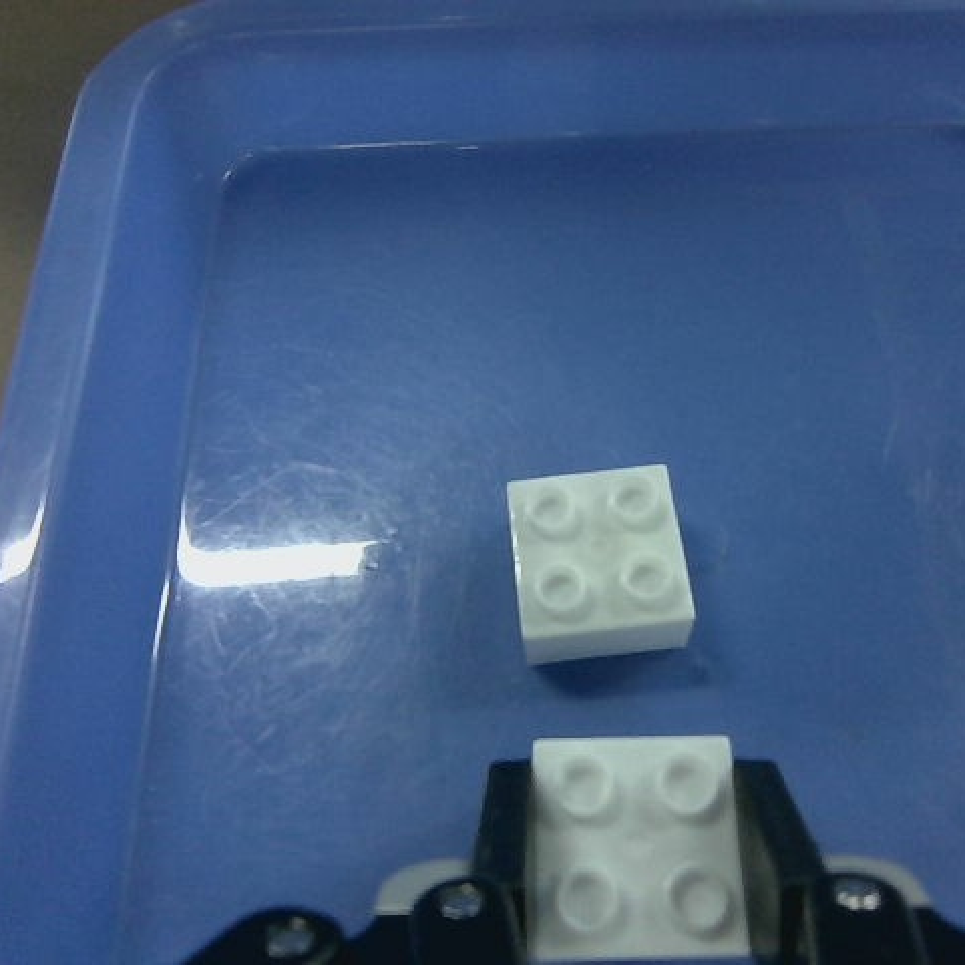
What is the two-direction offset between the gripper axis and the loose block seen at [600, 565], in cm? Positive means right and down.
[-0.5, -4.2]
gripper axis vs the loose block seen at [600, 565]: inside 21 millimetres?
No
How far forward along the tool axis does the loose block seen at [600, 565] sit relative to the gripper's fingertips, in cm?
1.6
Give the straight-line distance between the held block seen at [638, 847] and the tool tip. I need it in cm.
1.7
